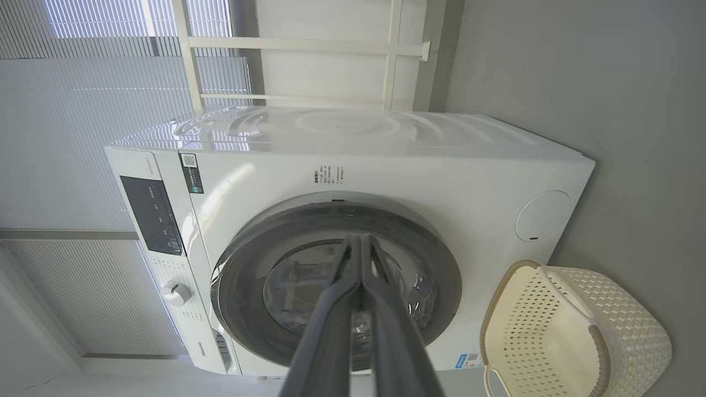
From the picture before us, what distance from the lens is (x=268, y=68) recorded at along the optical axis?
1064mm

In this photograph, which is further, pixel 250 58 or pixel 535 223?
pixel 250 58

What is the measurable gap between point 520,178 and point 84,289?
2299mm

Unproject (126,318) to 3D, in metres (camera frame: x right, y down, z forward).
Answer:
(-1.470, 0.787, 1.705)

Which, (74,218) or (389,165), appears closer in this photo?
(389,165)

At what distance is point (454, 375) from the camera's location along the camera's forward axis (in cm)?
100.6

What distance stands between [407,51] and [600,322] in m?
0.994

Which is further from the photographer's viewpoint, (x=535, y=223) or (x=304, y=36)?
(x=304, y=36)

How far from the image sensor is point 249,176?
1.346ft

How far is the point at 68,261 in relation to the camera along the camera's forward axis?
4.829 ft

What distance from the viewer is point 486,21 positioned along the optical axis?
2.632 feet

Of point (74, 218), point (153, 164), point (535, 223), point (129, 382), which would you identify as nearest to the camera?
point (153, 164)

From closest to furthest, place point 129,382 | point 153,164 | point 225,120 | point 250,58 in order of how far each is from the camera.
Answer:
1. point 153,164
2. point 225,120
3. point 250,58
4. point 129,382

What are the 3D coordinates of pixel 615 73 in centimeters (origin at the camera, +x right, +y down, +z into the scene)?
(42.6, -20.1, 41.6)

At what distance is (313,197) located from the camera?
0.415 m

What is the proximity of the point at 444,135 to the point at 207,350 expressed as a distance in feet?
2.317

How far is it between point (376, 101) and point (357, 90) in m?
0.093

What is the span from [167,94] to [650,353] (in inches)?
60.10

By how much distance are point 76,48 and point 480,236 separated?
157.8cm

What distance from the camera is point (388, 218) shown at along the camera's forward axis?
0.403 m

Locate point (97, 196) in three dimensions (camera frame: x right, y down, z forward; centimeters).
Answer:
(-127.5, -0.9, 130.9)

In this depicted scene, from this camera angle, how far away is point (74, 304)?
64.11 inches

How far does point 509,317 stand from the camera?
54.0cm
